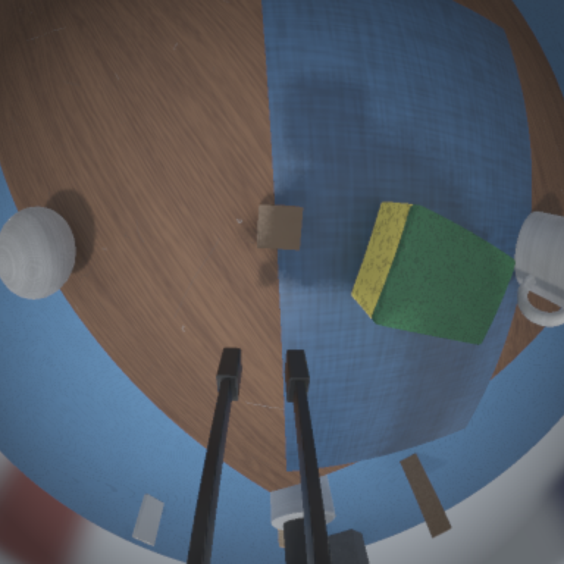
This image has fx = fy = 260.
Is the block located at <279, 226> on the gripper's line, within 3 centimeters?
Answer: No
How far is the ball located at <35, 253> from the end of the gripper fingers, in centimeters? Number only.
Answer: 12.7
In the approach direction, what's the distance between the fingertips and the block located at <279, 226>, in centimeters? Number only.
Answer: 4.2
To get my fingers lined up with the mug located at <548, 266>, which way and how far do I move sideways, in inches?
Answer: right 8.4
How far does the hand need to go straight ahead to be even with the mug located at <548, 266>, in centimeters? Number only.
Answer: 3.0
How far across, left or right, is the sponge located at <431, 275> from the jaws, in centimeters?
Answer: right 8.3
